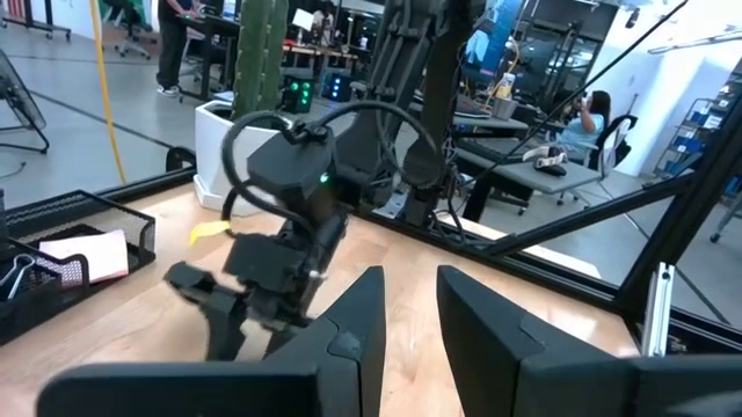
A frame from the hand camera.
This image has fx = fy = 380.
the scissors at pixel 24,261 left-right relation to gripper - left
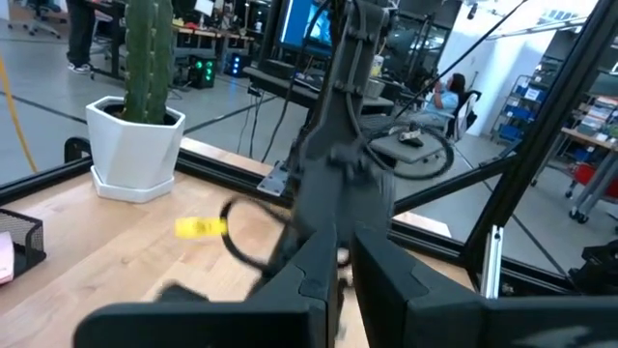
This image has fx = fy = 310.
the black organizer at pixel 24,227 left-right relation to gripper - left
